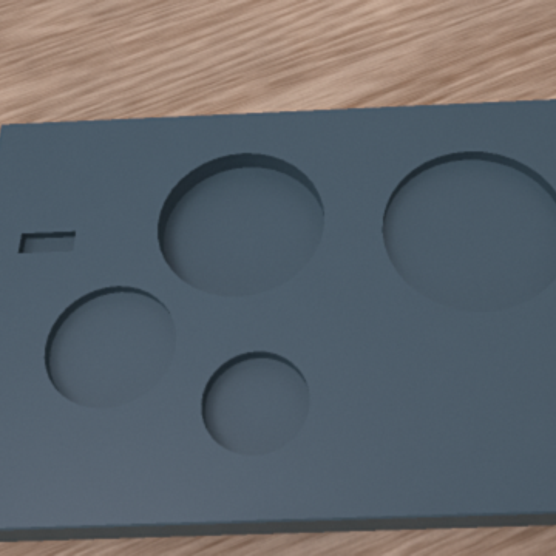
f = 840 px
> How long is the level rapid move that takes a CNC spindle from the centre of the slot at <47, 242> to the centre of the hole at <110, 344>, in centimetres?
3.9 centimeters
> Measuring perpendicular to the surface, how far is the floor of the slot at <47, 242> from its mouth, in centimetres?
0.3 centimeters
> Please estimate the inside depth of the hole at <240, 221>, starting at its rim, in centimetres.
0.7 centimeters
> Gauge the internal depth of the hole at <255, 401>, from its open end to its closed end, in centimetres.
0.5 centimeters
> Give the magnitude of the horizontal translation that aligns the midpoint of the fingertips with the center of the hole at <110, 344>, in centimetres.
8.9 centimeters
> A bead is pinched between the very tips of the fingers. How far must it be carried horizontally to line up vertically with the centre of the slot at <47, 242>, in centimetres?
12.8 centimeters
